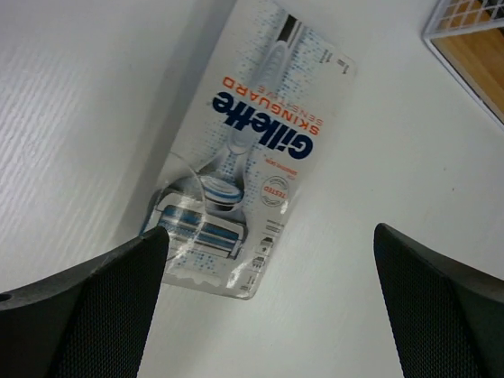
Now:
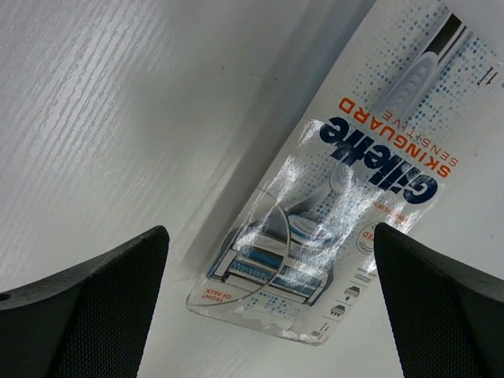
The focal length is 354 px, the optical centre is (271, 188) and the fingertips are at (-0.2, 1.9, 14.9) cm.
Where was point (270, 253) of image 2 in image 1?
[190, 211]
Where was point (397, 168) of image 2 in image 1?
[278, 130]
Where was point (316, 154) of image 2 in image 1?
[212, 122]
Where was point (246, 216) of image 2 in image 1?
[165, 178]
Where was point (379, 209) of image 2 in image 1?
[272, 165]
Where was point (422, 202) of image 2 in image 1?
[304, 157]
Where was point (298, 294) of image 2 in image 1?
[221, 249]
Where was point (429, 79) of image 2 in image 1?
[285, 60]
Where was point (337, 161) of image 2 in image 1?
[230, 126]
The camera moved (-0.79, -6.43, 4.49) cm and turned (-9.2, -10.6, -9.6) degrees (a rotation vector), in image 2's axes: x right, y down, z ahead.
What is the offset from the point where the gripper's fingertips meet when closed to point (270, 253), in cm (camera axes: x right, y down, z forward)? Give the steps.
Match in image 1: (190, 211)
Lens distortion: small
With the camera's turn undone = (190, 211) rotated by (9.2, 10.6, 9.6) degrees = (259, 146)
Parallax in y = 146 - 253 = -107 px
Pixels from centre = 146 - 188 = -42 px
Depth = (focal length * move down - pixels from centre * move ahead) / parallax = (354 * (-6.43) - (-42) * 4.49) / (-107) = (-2276.22 - (-188.58)) / (-107) = -2087.64 / (-107) = 19.5 cm
Right of the camera = (x - centre x) * depth / focal length = (270 - 271) * 19.5 / 354 = -0.1 cm
Down from the camera = (y - centre y) * depth / focal length = (253 - 188) * 19.5 / 354 = 3.6 cm
From the fingertips = (right, down, depth) - fingertips = (-0.1, 3.6, 19.5) - (-0.2, 1.9, 14.9) = (0.1, 1.7, 4.6) cm
Is that point where the fingertips would close? no
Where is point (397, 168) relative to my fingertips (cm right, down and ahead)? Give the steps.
Match in image 1: (278, 130)
Lens distortion: small
With the camera's turn undone = (278, 130) rotated by (9.2, 10.6, 9.6) degrees = (361, 75)
Parallax in y = 75 - 168 = -93 px
Pixels from centre = 75 - 188 = -113 px
Depth = (focal length * move down - pixels from centre * move ahead) / parallax = (354 * (-6.43) - (-113) * 4.49) / (-93) = (-2276.22 - (-507.37)) / (-93) = -1768.85 / (-93) = 19.0 cm
Right of the camera = (x - centre x) * depth / focal length = (397 - 271) * 19.0 / 354 = 6.8 cm
Down from the camera = (y - centre y) * depth / focal length = (168 - 188) * 19.0 / 354 = -1.1 cm
From the fingertips = (right, down, depth) - fingertips = (6.8, -1.1, 19.0) - (-0.2, 1.9, 14.9) = (7.0, -3.0, 4.1) cm
Is that point where the fingertips would close? no
